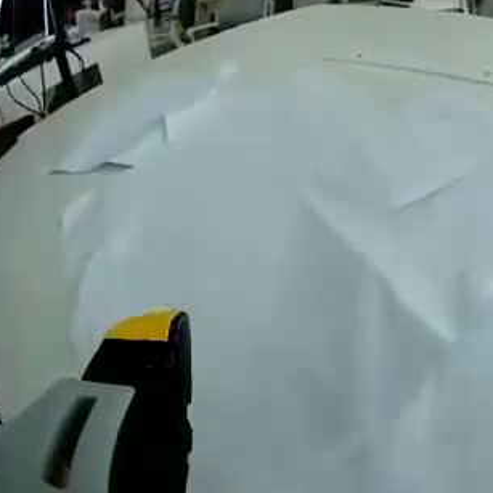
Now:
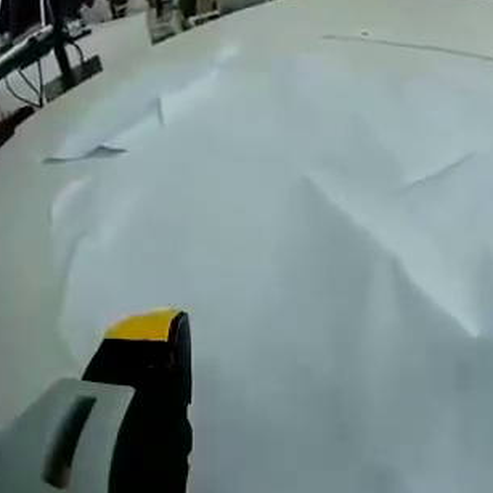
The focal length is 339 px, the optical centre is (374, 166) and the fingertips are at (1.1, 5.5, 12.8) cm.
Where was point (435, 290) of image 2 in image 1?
[421, 305]
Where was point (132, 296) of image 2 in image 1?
[137, 302]
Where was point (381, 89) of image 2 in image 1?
[375, 113]
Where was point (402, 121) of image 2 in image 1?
[393, 144]
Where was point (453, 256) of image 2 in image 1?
[438, 274]
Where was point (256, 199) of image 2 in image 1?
[258, 217]
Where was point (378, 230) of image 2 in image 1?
[368, 248]
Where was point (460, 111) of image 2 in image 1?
[448, 135]
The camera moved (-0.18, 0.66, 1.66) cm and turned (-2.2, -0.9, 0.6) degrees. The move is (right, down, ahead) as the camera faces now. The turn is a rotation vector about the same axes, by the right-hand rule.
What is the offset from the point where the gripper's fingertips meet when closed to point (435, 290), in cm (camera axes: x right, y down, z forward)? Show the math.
Match in image 1: (421, 305)
Lens distortion: too large to triangulate
Depth ≈ 14.0 cm
Right of the camera ≈ 2.6 cm
Down from the camera ≈ 5.4 cm
From the fingertips = (right, down, depth) - fingertips = (2.6, 5.4, 14.0) - (1.1, 5.5, 12.8) = (1.5, -0.1, 1.2) cm
Would closing now pinch that exact spot? maybe
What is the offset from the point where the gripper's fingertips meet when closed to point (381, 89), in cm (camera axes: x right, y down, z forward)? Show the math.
Match in image 1: (375, 113)
Lens distortion: small
Without the rotation = (375, 113) rotated by (2.2, 0.9, -0.6) degrees = (380, 100)
Shift in y = 100 - 89 = 11 px
Pixels from centre = 100 - 166 = -66 px
Depth = (focal length · move down - pixels from centre · move ahead) / shift = (339 · 0.66 - (-66) · 1.66) / 11 = (223.74 - (-109.56)) / 11 = 333.3 / 11 = 30.3 cm
Right of the camera ≈ 0.6 cm
Down from the camera ≈ -7.1 cm
From the fingertips = (right, down, depth) - fingertips = (0.6, -7.1, 30.3) - (1.1, 5.5, 12.8) = (-0.5, -12.6, 17.5) cm
Would closing now pinch that exact spot? no
